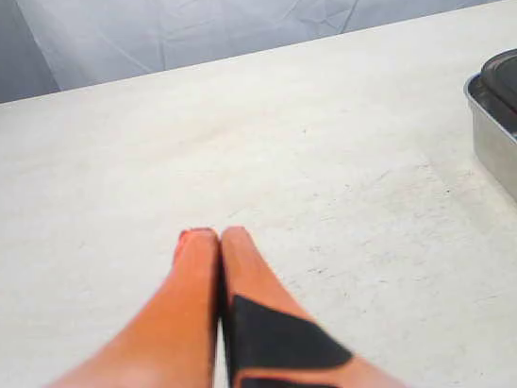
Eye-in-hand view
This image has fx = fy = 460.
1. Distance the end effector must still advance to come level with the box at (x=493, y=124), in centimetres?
22.1
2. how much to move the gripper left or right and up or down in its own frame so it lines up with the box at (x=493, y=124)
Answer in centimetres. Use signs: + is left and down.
[-20.0, 3.6]
